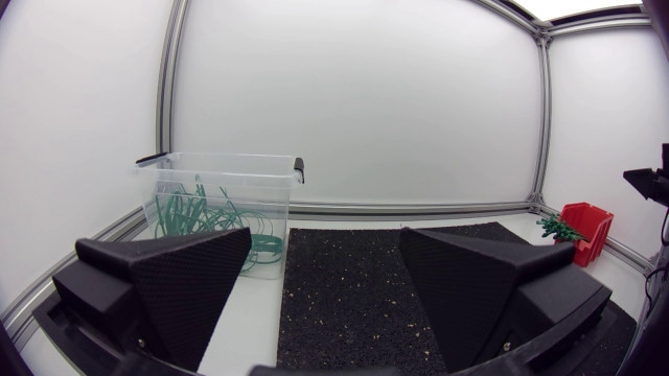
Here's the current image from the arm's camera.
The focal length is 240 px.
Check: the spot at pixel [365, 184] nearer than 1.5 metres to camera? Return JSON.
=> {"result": true}
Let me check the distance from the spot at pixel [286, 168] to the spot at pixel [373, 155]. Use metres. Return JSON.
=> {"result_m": 0.271}
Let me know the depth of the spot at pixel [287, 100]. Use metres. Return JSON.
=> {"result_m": 0.587}
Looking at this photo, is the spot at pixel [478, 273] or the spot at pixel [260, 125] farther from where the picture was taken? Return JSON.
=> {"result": "spot at pixel [260, 125]"}
